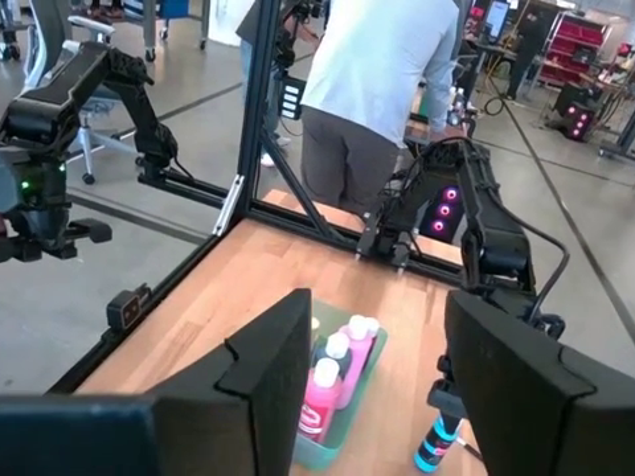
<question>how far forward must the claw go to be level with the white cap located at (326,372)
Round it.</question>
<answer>32 centimetres or so.</answer>
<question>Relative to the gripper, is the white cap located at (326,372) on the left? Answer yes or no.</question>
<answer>yes</answer>
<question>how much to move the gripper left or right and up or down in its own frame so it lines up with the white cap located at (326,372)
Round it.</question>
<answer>Go 3 centimetres left and 28 centimetres down.</answer>
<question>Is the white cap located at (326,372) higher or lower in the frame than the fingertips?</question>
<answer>The white cap located at (326,372) is lower in the frame.</answer>
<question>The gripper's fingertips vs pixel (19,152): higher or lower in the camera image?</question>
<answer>In the camera image, the gripper's fingertips appear lower than pixel (19,152).</answer>
